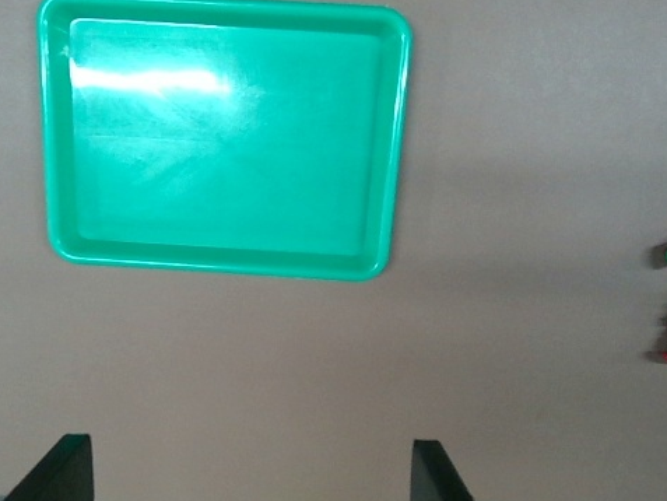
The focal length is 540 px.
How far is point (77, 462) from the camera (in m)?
0.141
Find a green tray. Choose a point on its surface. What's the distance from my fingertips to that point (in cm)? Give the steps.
Where the fingertips would meet: at (252, 471), depth ≈ 16.4 cm
Green tray: at (221, 133), depth ≈ 52.9 cm
Ahead = object depth - fingertip depth = 52.9 - 16.4 = 36.5 cm
Right of the fingertips ≈ -5.3 cm
Down from the fingertips ≈ -19.1 cm
Straight-line distance = √(ahead² + right² + down²) = √(36.5² + (-5.3)² + (-19.1)²) = 41.5 cm
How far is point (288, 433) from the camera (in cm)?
61.7
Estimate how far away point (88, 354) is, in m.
0.594
